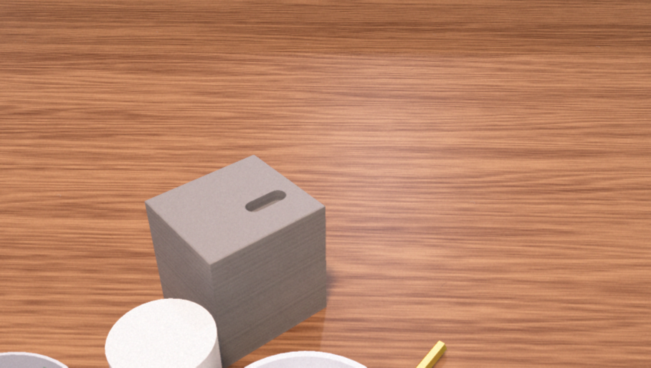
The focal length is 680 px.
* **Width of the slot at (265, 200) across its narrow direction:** 0.9 centimeters
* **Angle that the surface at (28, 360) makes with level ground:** 89 deg
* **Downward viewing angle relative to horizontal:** 35 deg
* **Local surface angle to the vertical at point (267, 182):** 90 deg
